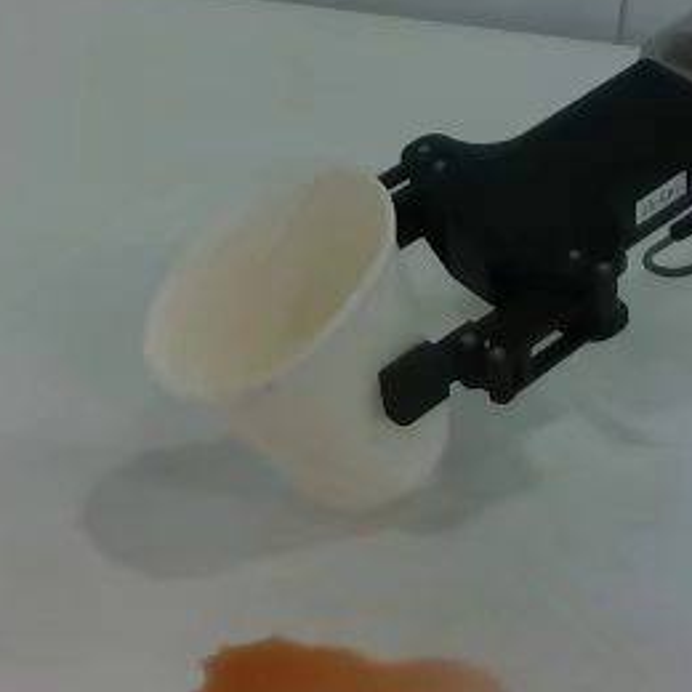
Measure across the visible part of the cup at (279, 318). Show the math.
True span ≈ 8.7 cm
Endpoints: (251, 209), (327, 503)
Span in the image = sqrt((327 - 251)^2 + (503 - 209)^2) = 304 px
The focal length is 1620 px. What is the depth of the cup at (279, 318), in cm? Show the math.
Depth = focal length * true span / span in the image = 1620 * 8.7 / 304 = 46.4 cm
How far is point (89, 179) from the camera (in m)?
0.699
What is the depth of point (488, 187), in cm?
45.9
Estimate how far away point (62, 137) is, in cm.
74.0
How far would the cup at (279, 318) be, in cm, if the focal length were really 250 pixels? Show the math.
Depth = focal length * true span / span in the image = 250 * 8.7 / 304 = 7.2 cm
